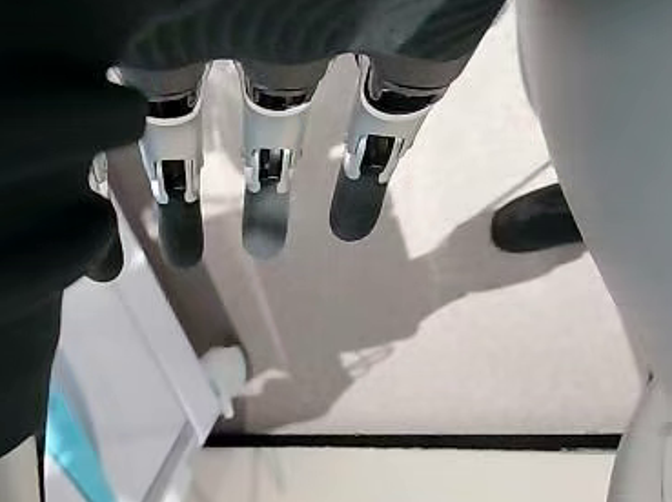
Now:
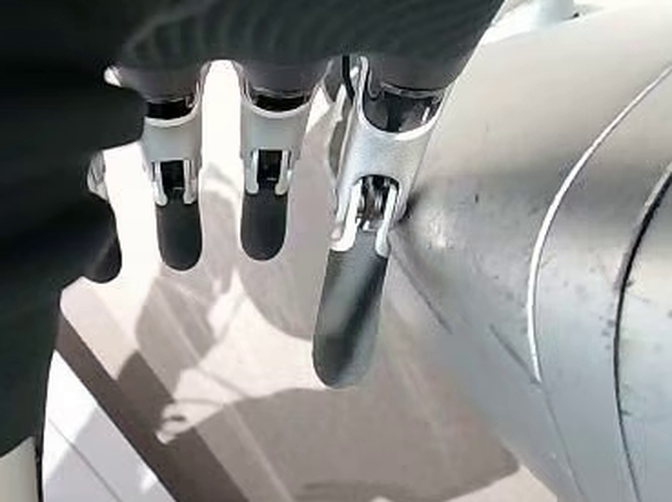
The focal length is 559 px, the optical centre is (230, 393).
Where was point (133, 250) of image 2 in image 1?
hidden
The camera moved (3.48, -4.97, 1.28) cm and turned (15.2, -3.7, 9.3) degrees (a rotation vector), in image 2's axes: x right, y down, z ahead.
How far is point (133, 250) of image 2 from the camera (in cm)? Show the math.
Match in image 1: hidden, so can't triangulate
Depth by eye ≈ 72.4 cm
